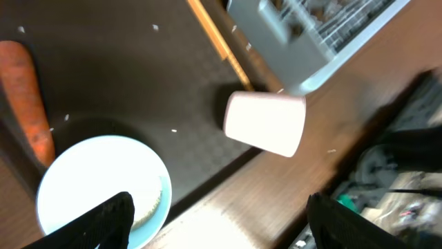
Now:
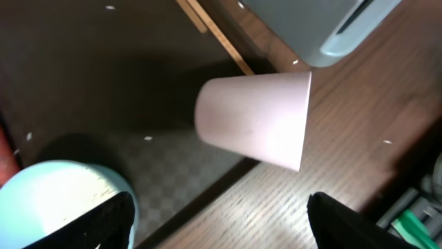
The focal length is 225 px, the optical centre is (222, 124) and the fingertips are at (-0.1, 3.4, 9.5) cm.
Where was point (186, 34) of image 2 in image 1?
[211, 58]
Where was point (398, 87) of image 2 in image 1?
[337, 117]
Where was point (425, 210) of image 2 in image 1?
[354, 196]
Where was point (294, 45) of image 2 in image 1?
[283, 79]
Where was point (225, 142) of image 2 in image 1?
[241, 136]
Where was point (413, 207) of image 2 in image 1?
[346, 192]
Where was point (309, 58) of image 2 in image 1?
[291, 88]
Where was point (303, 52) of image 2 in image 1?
[288, 84]
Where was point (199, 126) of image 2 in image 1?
[226, 123]
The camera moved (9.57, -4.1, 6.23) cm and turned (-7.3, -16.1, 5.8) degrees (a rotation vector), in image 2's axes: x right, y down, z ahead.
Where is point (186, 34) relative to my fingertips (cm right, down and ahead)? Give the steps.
Same point in image 1: (211, 58)
Lens distortion: small
Corrected for the turn = (211, 58) rotated by (7.3, 16.1, -5.8) degrees = (267, 22)
Disparity in x = 267 - 186 = 81 px
Pixels from centre = 267 - 222 = 45 px
Depth = (focal length · move right - pixels from centre · move ahead) / disparity = (225 · 9.57 - 45 · 6.23) / 81 = (2153.25 - 280.35) / 81 = 1872.9 / 81 = 23.1 cm
Right of the camera = (x - centre x) · depth / focal length = (186 - 222) · 23.1 / 225 = -3.7 cm
Down from the camera = (y - centre y) · depth / focal length = (34 - 124) · 23.1 / 225 = -9.2 cm
From the fingertips = (right, down, depth) - fingertips = (-3.7, -9.2, 23.1) - (-0.1, 3.4, 9.5) = (-3.6, -12.6, 13.6) cm
Would closing now pinch that exact spot? no
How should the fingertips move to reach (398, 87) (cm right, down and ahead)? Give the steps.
Same point in image 1: (337, 117)
Lens distortion: small
Corrected for the turn = (337, 117) rotated by (7.3, 16.1, -5.8) degrees = (433, 65)
Disparity in x = 433 - 398 = 35 px
Pixels from centre = 433 - 222 = 211 px
Depth = (focal length · move right - pixels from centre · move ahead) / disparity = (225 · 9.57 - 211 · 6.23) / 35 = (2153.25 - 1314.53) / 35 = 838.72 / 35 = 24.0 cm
Right of the camera ≈ 19.0 cm
Down from the camera ≈ -4.0 cm
From the fingertips = (right, down, depth) - fingertips = (19.0, -4.0, 24.0) - (-0.1, 3.4, 9.5) = (19.1, -7.4, 14.5) cm
Would closing now pinch that exact spot? no
